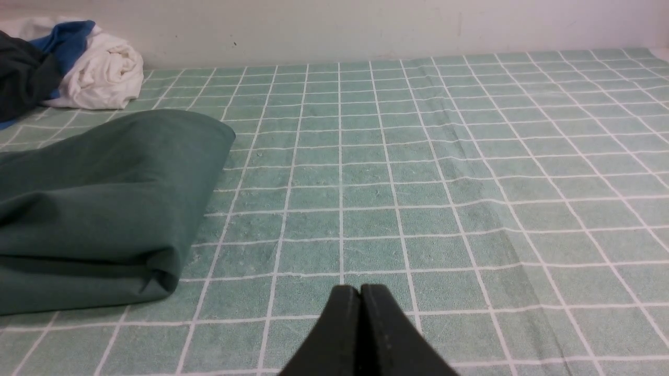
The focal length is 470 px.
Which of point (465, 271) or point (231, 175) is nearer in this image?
point (465, 271)

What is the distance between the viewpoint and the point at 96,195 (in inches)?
12.59

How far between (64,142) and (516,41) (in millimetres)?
640

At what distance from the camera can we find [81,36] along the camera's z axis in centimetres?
67.4

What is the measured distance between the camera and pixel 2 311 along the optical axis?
315mm

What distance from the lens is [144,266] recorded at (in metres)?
0.331

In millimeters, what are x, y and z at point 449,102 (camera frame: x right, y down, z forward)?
(133, -120, 603)

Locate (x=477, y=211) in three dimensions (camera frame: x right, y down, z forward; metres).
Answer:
(0.114, 0.013, 0.406)

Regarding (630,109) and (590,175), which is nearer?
(590,175)

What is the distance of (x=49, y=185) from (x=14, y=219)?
0.301ft

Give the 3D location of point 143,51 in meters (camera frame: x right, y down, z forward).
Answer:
(-0.314, -0.227, 0.747)

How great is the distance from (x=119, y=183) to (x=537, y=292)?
30.2cm

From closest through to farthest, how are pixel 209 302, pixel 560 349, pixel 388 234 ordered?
pixel 560 349, pixel 209 302, pixel 388 234

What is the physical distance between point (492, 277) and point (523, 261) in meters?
0.030

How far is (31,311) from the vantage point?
1.050 ft

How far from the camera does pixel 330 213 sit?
40.9cm

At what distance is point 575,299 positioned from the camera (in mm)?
318

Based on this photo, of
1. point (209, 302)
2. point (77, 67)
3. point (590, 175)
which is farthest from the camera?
point (77, 67)

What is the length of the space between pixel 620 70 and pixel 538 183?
0.360 meters

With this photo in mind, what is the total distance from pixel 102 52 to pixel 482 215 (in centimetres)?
58.3

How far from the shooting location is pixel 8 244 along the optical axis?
303mm

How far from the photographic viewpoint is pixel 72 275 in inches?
12.54

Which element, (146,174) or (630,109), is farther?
(630,109)
